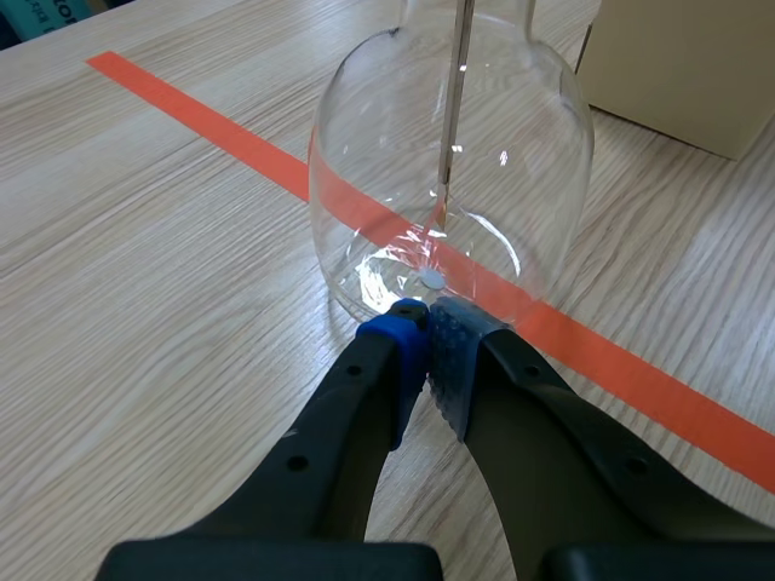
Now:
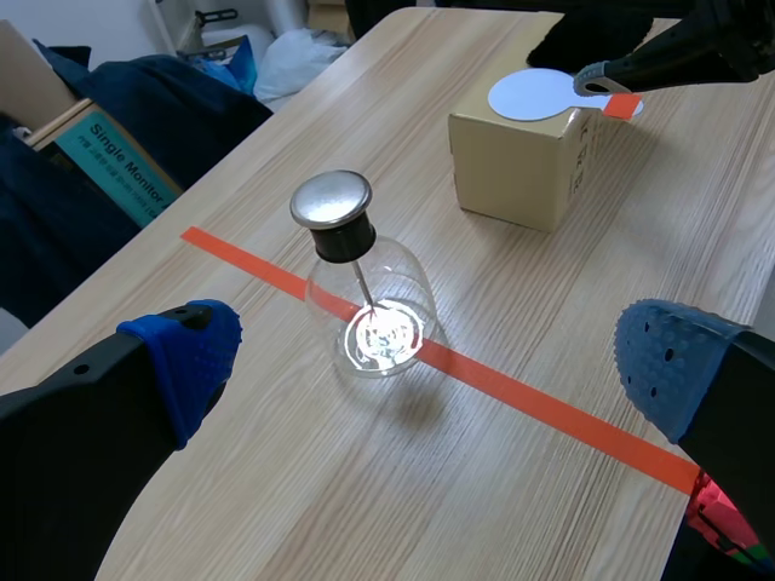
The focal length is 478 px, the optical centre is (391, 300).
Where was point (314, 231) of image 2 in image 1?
out of view
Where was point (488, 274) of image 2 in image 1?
[630, 200]
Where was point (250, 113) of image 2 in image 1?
out of view
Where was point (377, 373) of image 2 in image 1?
hidden
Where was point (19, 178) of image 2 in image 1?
out of view
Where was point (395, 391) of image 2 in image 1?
hidden
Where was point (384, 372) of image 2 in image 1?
hidden
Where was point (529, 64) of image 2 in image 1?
out of view
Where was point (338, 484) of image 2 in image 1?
hidden
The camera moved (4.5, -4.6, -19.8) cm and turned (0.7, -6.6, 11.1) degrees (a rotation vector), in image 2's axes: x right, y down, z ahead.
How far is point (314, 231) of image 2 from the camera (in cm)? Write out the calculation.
Match in image 1: out of view, so can't triangulate
Estimated depth: about 28.5 cm
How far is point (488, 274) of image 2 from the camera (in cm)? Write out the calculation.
Match in image 1: (630, 200)
Lens distortion: small
With the camera's turn undone = (630, 200) rotated by (-0.7, 6.6, -11.1) degrees = (677, 147)
Parallax in x = 677 - 488 = 189 px
Pixels from centre = 677 - 391 = 286 px
Depth = (focal length * move right - pixels from centre * move ahead) / parallax = (478 * 4.5 - 286 * (-19.8)) / 189 = (2151 - (-5662.8)) / 189 = 7813.8 / 189 = 41.3 cm
